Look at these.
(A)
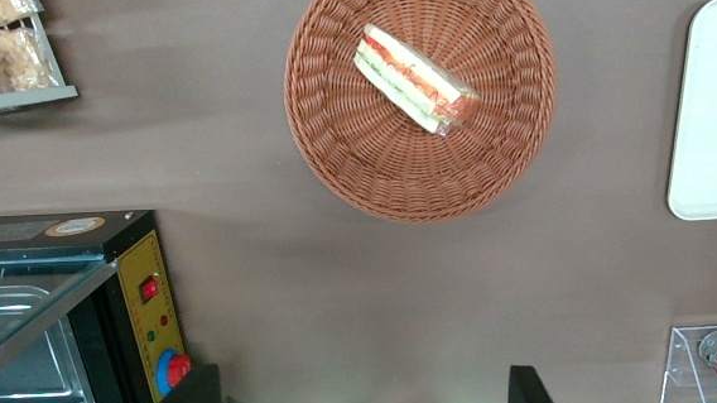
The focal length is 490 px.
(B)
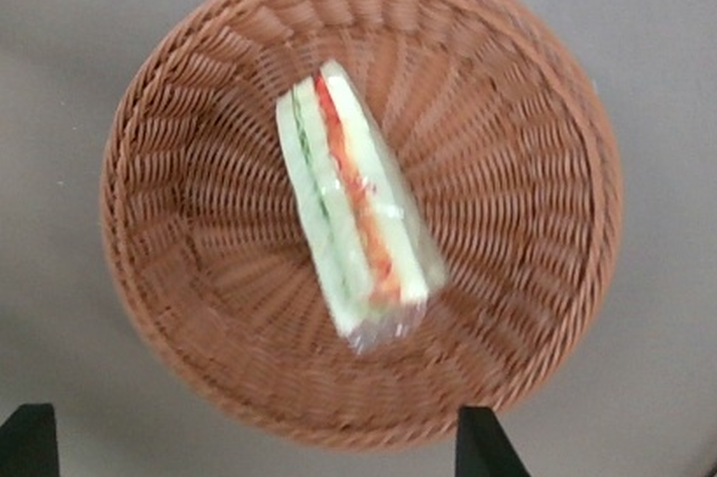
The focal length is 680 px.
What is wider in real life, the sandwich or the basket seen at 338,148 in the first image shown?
the basket
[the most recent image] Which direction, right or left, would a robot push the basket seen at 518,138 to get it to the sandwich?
left
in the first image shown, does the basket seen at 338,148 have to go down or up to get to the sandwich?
up
